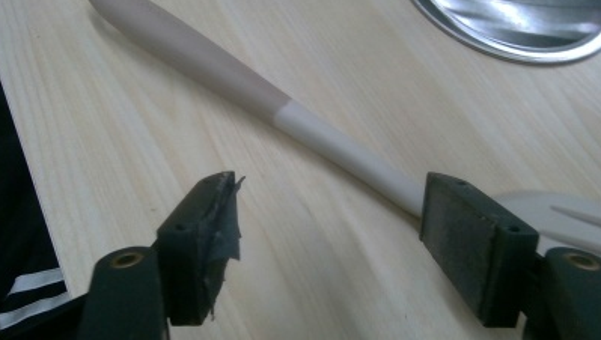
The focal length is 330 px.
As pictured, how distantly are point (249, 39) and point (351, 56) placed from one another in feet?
0.177

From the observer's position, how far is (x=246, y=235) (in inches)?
5.37

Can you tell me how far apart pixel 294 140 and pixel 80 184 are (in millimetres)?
93

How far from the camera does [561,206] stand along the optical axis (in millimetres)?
153

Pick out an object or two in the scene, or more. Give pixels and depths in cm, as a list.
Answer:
- darker tan grip (184, 54): 14.7 cm

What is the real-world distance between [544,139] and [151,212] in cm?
19.2

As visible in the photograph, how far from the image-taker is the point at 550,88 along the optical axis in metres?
0.178

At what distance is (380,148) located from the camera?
0.155m

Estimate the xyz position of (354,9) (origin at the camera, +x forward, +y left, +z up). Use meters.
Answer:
(0.183, -0.030, 0.090)

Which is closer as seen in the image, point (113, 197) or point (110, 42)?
point (113, 197)

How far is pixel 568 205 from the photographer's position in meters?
0.154

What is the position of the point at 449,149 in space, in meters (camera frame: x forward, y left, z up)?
(0.158, -0.072, 0.010)

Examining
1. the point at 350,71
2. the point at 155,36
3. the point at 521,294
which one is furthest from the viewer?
the point at 350,71

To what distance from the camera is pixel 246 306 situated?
0.128 m

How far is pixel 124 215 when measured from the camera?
0.440 ft

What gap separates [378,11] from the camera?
0.185 m

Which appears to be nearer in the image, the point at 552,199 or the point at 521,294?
the point at 521,294
